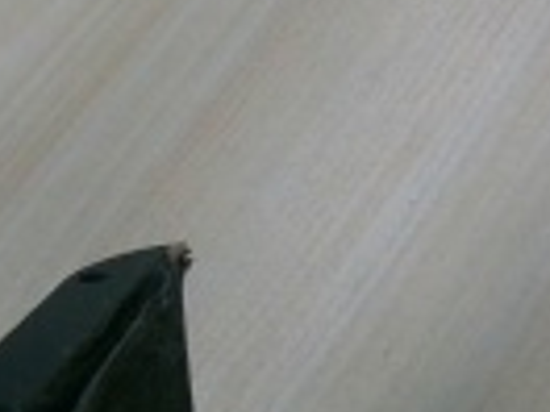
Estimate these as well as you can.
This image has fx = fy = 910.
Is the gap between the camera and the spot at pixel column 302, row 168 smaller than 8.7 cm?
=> No.
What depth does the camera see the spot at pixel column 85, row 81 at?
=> 20.1 cm.
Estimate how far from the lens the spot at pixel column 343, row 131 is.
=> 18.5 cm.
